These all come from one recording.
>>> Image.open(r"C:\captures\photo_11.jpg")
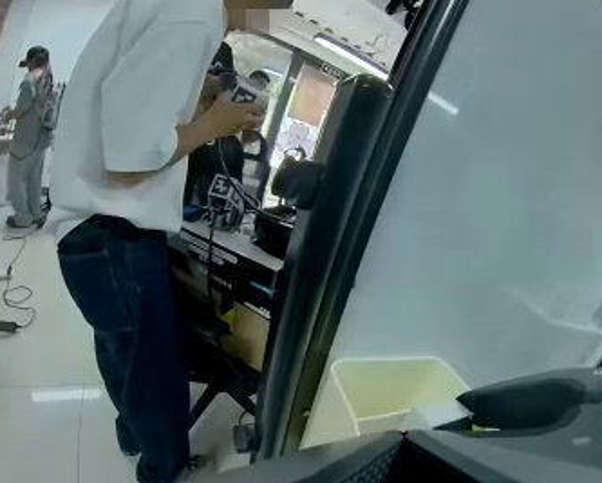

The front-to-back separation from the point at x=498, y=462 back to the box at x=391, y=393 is 168 millimetres.
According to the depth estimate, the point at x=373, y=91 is 119 millimetres from the camera.
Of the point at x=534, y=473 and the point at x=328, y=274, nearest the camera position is the point at x=534, y=473.
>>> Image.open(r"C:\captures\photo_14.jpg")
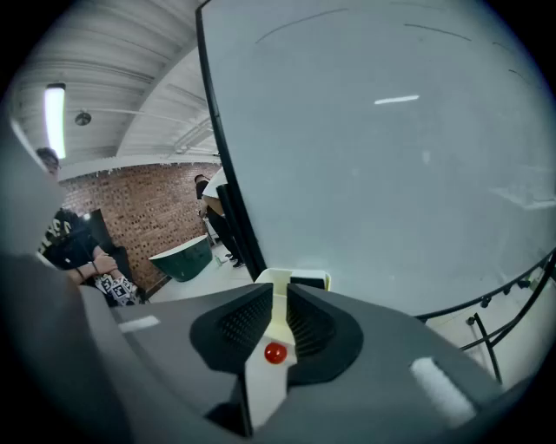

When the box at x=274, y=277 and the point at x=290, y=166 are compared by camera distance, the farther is the box at x=274, y=277.
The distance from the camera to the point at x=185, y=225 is 3219 millimetres.
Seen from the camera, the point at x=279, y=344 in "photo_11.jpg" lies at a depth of 169 millimetres.
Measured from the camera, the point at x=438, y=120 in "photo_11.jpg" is 142 millimetres away.
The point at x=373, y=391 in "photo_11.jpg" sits 207 millimetres from the camera.
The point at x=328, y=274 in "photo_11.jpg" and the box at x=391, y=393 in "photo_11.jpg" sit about 151 millimetres from each other.
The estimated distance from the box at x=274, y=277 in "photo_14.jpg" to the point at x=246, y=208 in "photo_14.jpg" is 130 millimetres.
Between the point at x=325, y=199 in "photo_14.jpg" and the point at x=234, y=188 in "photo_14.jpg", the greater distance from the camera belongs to the point at x=234, y=188 in "photo_14.jpg".
